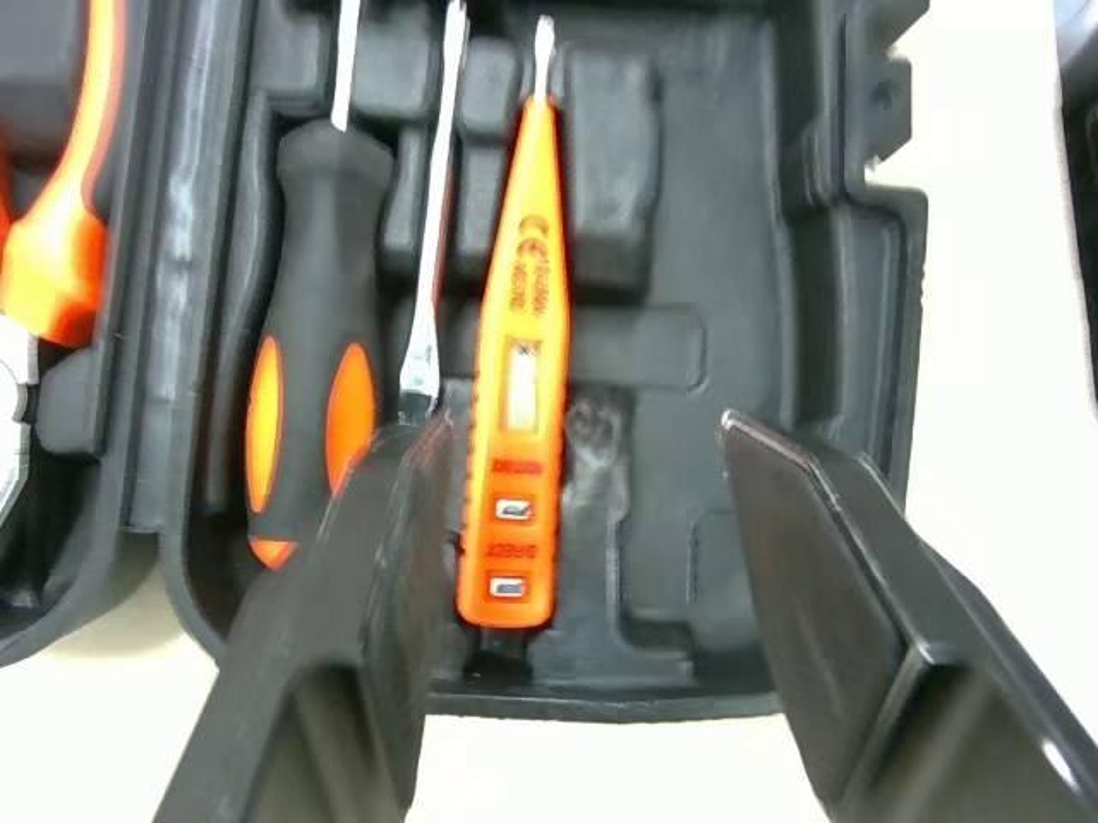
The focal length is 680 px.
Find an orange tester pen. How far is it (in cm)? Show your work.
Pixel: (517, 438)
Edge pixels: (480, 320), (569, 325)
Apparent size = √((569 − 480)² + (325 − 320)²) = 89 px
Physical size ≈ 1.9 cm
Depth = focal length × physical size ÷ apparent size = 680 × 1.9 ÷ 89 = 14.5 cm
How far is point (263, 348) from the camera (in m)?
0.13
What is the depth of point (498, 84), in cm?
14.1
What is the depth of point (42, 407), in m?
0.14
